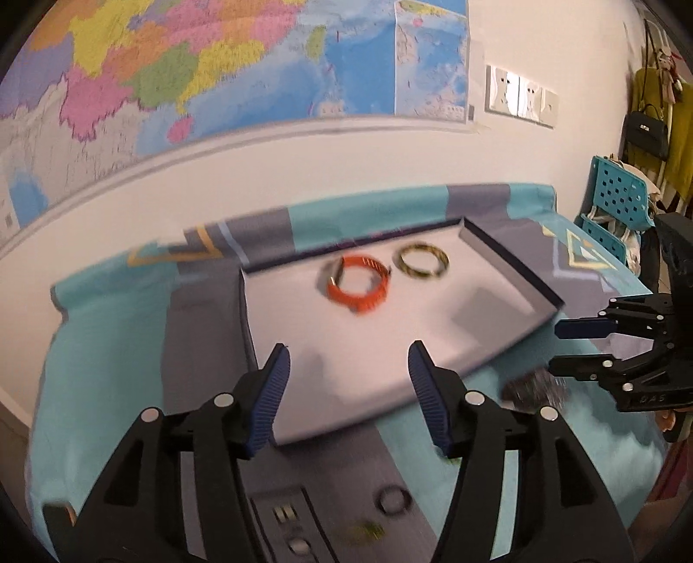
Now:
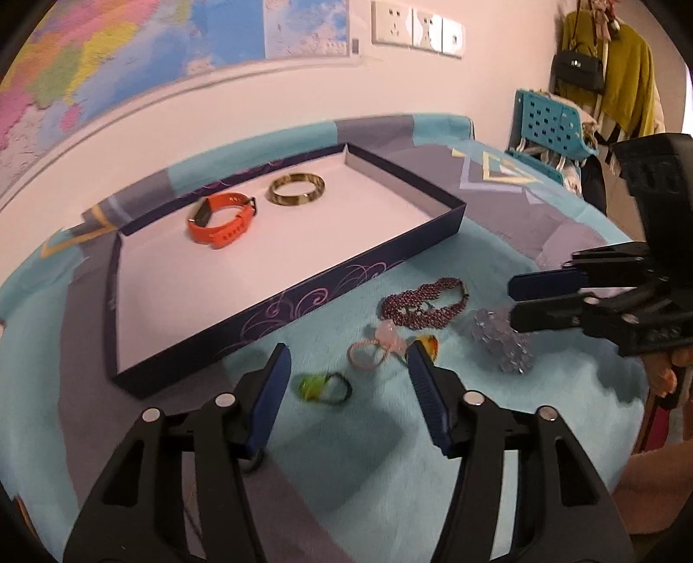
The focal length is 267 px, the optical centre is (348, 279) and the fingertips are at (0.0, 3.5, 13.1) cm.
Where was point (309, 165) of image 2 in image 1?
[430, 234]
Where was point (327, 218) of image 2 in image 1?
[453, 298]
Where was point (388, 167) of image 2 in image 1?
[498, 248]
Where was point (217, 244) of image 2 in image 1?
[360, 310]
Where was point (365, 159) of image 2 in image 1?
[478, 236]
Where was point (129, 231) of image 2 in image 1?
[254, 273]
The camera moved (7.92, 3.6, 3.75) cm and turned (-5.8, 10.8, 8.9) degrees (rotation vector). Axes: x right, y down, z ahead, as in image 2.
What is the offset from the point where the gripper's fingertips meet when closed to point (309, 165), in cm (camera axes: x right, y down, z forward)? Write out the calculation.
Match in image 1: (430, 234)
Lens distortion: too large to triangulate
Depth by eye ≈ 30.1 cm
Right of the camera ≈ -4.7 cm
Down from the camera ≈ -13.9 cm
Offset = (right, down, depth) − fingertips = (-4.7, -13.9, 30.1) − (0.0, 3.5, 13.1) = (-4.7, -17.4, 17.0) cm
If I closed now, would that point be between the fingertips? no
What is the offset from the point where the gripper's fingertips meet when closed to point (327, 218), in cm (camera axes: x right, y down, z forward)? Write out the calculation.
Match in image 1: (453, 298)
Lens distortion: too large to triangulate
Depth by eye ≈ 24.2 cm
Right of the camera = (x − centre x) × depth ÷ focal length = (327 − 348) × 24.2 ÷ 267 = -1.9 cm
Down from the camera = (y − centre y) × depth ÷ focal length = (218 − 279) × 24.2 ÷ 267 = -5.5 cm
Offset = (right, down, depth) − fingertips = (-1.9, -5.5, 24.2) − (0.0, 3.5, 13.1) = (-1.9, -9.0, 11.1) cm
If I closed now, would that point be between the fingertips? no
